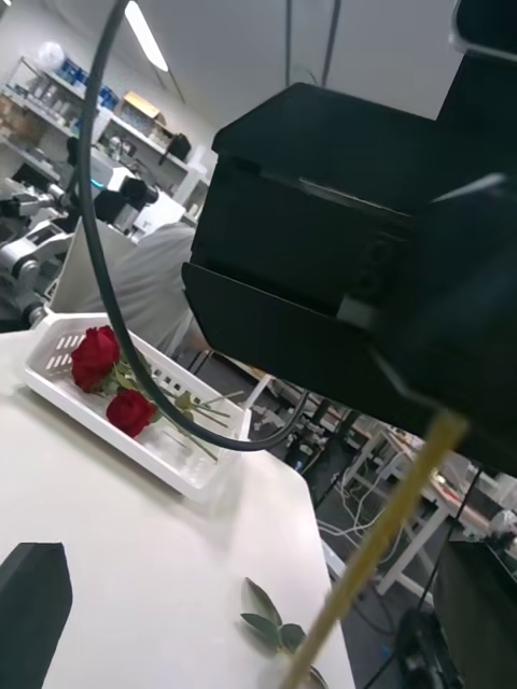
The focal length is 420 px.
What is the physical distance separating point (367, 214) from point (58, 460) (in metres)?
0.556

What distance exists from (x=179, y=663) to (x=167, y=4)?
17.237 feet

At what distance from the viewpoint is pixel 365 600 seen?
2.393 m

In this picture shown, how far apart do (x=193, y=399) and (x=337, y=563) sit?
6.498 feet

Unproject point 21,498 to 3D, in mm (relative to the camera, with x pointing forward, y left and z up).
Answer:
(447, 251, -165)

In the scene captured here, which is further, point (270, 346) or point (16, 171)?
point (16, 171)

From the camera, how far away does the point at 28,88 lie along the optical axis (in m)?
5.212

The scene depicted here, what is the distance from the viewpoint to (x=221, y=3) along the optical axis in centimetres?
374.3

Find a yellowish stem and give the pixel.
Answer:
(377, 538)

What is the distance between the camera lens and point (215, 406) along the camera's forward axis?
0.860m

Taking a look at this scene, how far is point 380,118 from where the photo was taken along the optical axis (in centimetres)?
10.0

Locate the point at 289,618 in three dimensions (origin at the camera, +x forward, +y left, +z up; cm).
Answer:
(55.0, -4.4, -36.0)

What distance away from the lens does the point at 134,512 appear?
21.52 inches

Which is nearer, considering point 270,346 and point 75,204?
point 270,346

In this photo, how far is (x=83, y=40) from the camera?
519.1cm

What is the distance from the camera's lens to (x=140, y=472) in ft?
2.114

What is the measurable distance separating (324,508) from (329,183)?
3492 millimetres

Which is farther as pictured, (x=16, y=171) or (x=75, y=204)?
(x=16, y=171)
